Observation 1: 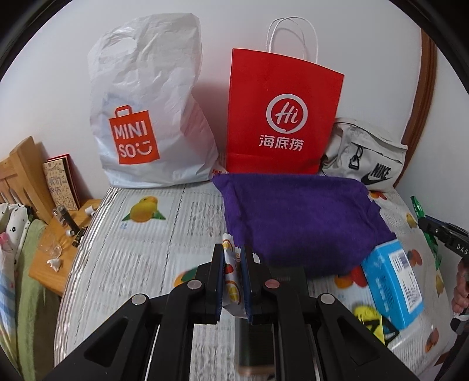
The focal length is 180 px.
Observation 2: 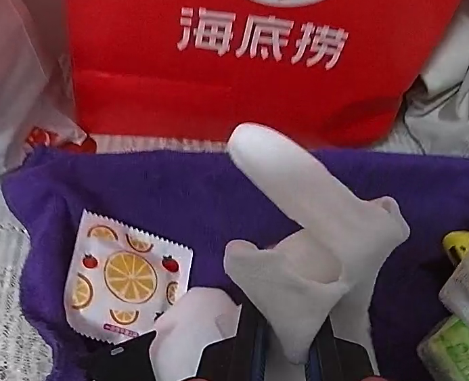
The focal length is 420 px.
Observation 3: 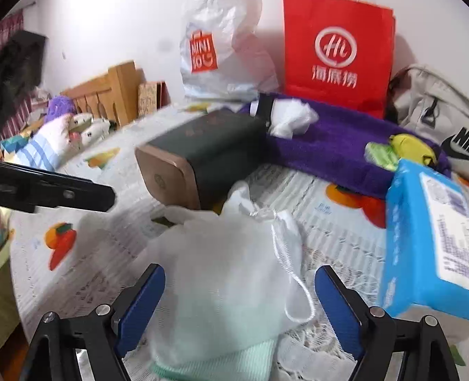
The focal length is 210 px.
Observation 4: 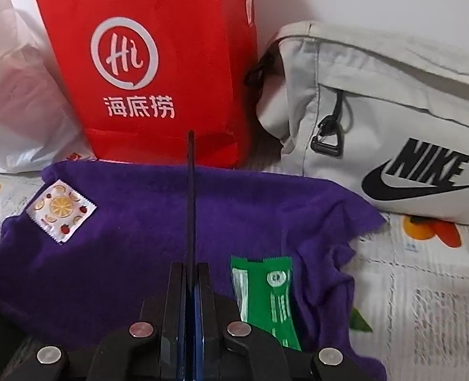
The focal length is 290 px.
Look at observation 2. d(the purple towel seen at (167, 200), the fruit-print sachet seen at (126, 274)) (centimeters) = 5
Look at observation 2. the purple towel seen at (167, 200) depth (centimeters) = 23
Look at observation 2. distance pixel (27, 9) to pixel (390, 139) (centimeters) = 30
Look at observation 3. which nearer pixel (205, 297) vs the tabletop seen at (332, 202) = pixel (205, 297)
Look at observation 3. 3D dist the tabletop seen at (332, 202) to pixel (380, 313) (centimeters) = 16
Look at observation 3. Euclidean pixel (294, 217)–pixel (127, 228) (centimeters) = 16
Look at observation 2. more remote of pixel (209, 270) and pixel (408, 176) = pixel (408, 176)
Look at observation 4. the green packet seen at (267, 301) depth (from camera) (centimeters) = 22
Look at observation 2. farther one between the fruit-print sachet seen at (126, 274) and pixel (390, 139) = pixel (390, 139)
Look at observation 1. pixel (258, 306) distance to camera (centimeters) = 7
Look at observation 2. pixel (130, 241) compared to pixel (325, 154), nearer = pixel (130, 241)
